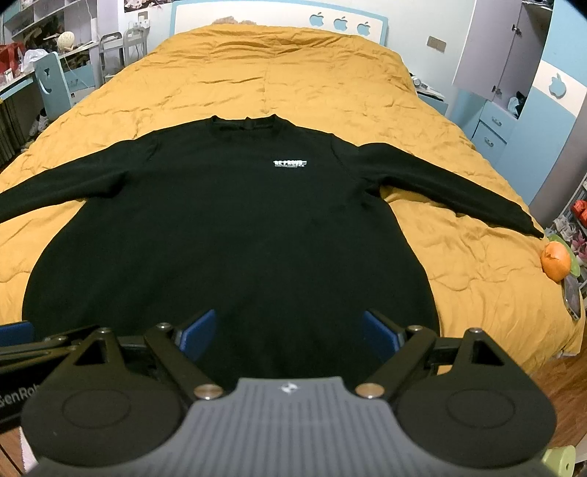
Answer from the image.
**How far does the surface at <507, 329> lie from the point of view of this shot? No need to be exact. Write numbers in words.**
three hundred two millimetres

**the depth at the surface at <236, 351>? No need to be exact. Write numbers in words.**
two hundred fifty millimetres

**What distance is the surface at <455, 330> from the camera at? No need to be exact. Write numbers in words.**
two hundred ninety-five millimetres

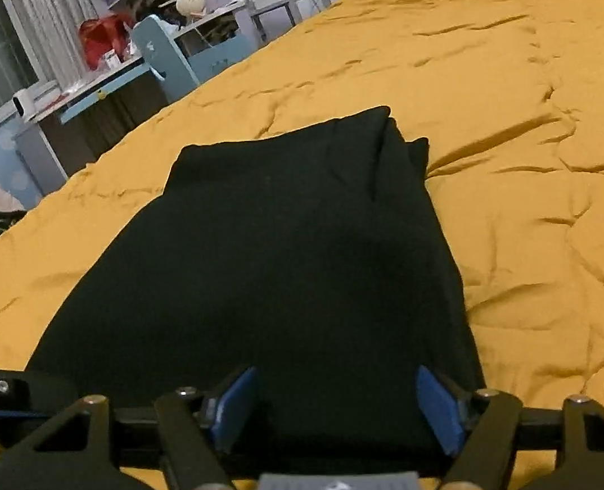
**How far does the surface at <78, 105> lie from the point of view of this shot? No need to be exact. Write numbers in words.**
one thousand nine hundred forty-two millimetres

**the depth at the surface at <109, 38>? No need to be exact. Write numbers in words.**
two thousand three hundred twenty-seven millimetres

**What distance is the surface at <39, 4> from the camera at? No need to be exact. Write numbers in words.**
two thousand one hundred ten millimetres

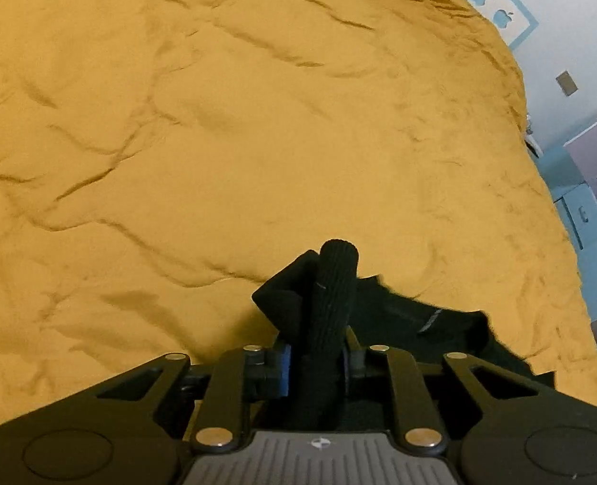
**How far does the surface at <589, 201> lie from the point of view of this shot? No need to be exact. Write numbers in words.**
one thousand five hundred ninety-seven millimetres

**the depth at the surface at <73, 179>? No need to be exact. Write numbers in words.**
two hundred nine millimetres

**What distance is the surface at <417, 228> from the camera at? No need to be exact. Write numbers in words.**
four hundred twenty-two millimetres

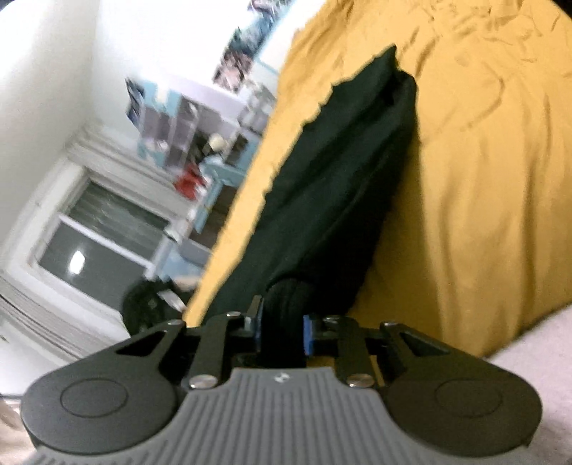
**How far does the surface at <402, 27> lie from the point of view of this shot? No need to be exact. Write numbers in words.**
four hundred thirty-seven millimetres

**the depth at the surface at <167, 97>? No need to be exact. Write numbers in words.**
two thousand two hundred fifty-nine millimetres

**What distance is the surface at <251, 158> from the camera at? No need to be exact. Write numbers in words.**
two thousand five hundred thirty-nine millimetres

